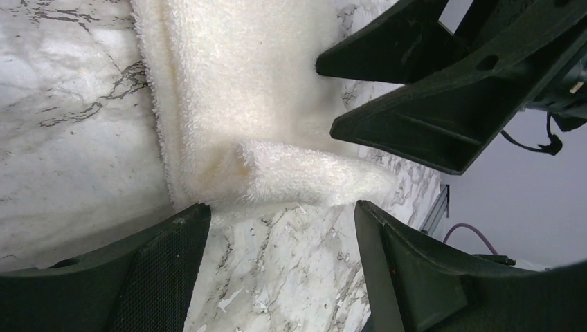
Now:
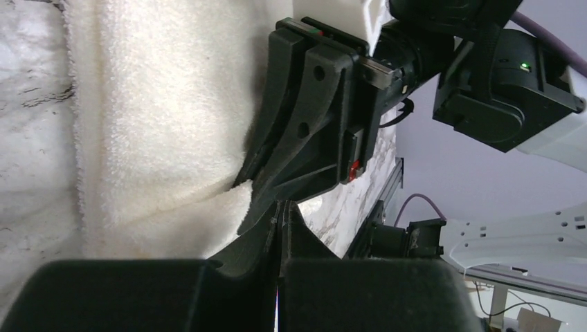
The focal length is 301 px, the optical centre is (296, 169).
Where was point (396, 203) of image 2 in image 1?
[441, 233]
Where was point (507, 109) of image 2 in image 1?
moved
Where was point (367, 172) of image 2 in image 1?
[410, 200]
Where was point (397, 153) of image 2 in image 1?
[442, 180]
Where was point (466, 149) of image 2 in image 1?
[521, 176]
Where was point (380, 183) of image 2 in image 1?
[423, 212]
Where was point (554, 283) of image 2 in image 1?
out of view
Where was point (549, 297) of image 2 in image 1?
out of view
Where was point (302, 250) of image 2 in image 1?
on the gripper
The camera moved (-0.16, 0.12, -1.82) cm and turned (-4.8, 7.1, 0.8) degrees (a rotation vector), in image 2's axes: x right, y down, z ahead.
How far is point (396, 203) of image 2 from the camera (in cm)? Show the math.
Same point in image 1: (441, 233)
Lens distortion: small
With the camera's turn undone = (441, 233) rotated by (4.8, -7.1, -0.8) degrees = (396, 203)
Parallax in x = 396 - 396 = 0 px, too small to triangulate
Depth by eye ~ 79.5 cm
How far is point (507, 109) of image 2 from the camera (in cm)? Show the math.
Same point in image 1: it moved, so can't triangulate
Depth by eye ~ 20.1 cm
